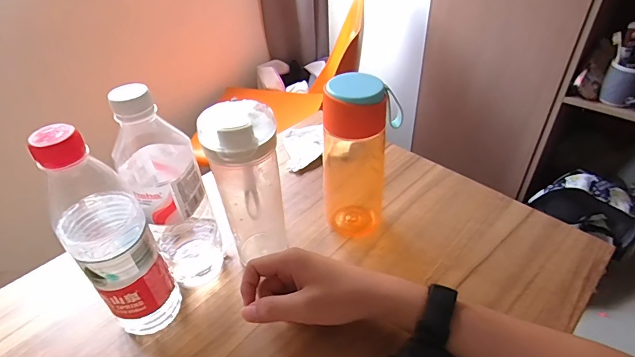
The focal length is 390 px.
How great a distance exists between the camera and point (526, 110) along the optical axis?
1.195m

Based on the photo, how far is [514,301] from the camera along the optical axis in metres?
0.403

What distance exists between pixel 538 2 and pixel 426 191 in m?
0.773

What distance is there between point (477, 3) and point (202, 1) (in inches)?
37.17

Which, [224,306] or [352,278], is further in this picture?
[224,306]

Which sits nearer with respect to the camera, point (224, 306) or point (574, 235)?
point (224, 306)

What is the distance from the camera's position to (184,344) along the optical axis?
1.266 ft

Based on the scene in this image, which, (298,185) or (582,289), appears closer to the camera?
(582,289)

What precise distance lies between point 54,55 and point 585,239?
1455 millimetres

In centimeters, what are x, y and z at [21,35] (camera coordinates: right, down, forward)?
(-87.3, -42.2, 114.5)

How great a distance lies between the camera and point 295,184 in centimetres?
56.1

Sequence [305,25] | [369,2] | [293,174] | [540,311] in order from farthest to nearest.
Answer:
[305,25], [369,2], [293,174], [540,311]

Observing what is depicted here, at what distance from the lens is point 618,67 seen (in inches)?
40.32

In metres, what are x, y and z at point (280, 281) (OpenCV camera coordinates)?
(-0.035, 0.098, 0.370)

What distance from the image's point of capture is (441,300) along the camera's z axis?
332mm

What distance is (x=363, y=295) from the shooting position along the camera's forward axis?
1.118ft

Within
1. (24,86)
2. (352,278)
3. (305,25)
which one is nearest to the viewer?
(352,278)

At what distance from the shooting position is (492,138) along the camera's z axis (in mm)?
1326

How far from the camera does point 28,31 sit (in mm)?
1150

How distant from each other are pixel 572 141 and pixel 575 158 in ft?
0.316

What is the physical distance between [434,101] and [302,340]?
1191 mm

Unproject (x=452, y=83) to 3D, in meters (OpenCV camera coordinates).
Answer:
(0.452, -0.319, 1.305)

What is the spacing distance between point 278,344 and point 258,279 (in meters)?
0.071
